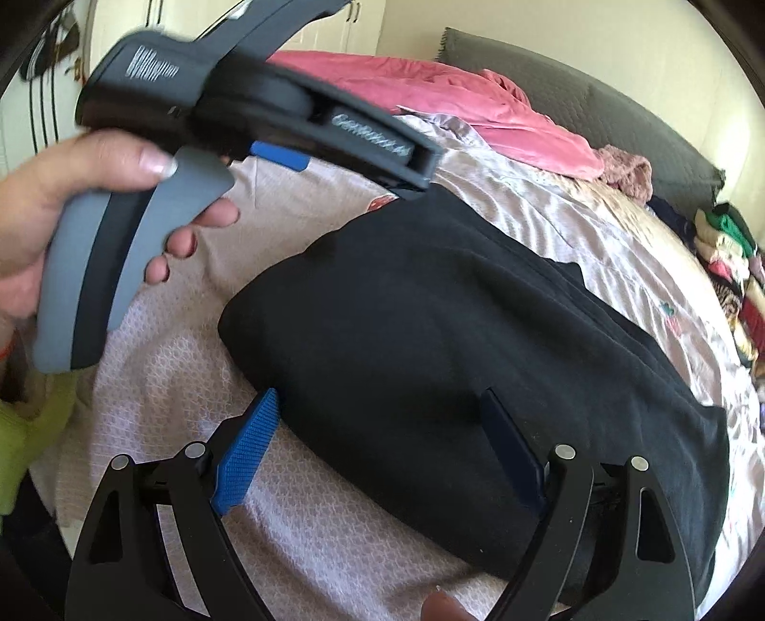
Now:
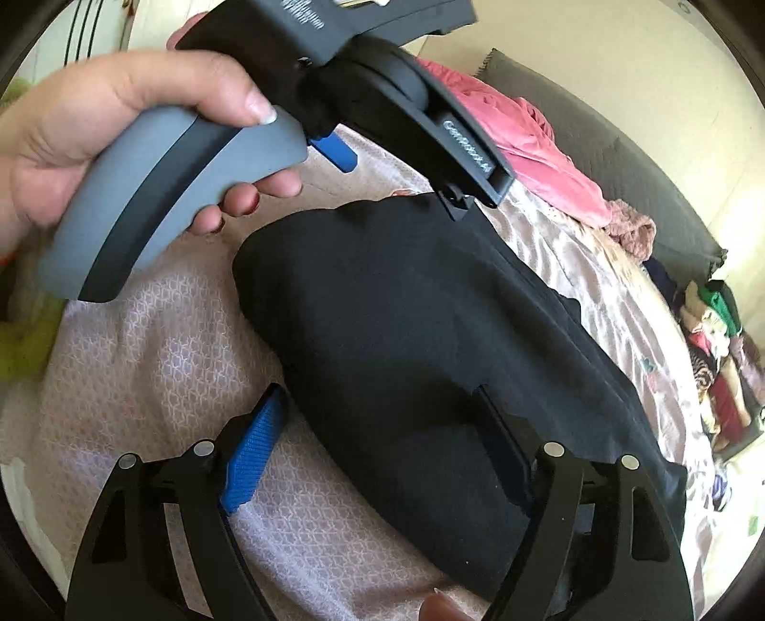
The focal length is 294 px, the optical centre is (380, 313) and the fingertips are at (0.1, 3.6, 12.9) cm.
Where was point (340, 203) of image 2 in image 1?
[320, 233]
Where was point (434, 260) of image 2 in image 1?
[411, 265]
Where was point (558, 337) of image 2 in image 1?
[552, 310]
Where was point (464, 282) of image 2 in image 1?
[447, 279]
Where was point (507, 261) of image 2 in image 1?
[494, 242]
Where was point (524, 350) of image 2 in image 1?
[518, 331]
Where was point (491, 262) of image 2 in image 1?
[472, 251]
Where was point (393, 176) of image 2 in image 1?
[366, 185]
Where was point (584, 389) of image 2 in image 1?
[591, 356]
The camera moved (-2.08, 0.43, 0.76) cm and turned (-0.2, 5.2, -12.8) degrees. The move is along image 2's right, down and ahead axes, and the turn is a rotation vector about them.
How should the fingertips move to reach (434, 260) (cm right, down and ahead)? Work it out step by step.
Same point in image 1: (411, 265)
Lens distortion: small
Corrected for the turn = (411, 265) rotated by (0.2, -5.2, 12.8) degrees = (394, 269)
Parallax in x = 394 - 434 = -40 px
Pixels from centre = 394 - 380 = 14 px
Depth = (focal length · move right - pixels from centre · move ahead) / parallax = (294 · (-2.08) - 14 · 0.76) / (-40) = (-611.52 - 10.64) / (-40) = -622.16 / (-40) = 15.6 cm
Right of the camera = (x - centre x) · depth / focal length = (434 - 380) · 15.6 / 294 = 2.9 cm
Down from the camera = (y - centre y) · depth / focal length = (260 - 313) · 15.6 / 294 = -2.8 cm
From the fingertips = (right, down, depth) - fingertips = (2.9, -2.8, 15.6) - (0.1, 3.6, 12.9) = (2.8, -6.4, 2.7) cm
Would the fingertips close on that exact spot? no
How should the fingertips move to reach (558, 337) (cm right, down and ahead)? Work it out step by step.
Same point in image 1: (552, 310)
Lens distortion: too large to triangulate
Depth by eye ≈ 15.8 cm
Right of the camera ≈ 11.0 cm
Down from the camera ≈ 1.5 cm
From the fingertips = (right, down, depth) - fingertips = (11.0, 1.5, 15.8) - (0.1, 3.6, 12.9) = (10.9, -2.1, 2.9) cm
Would the fingertips close on that exact spot? no
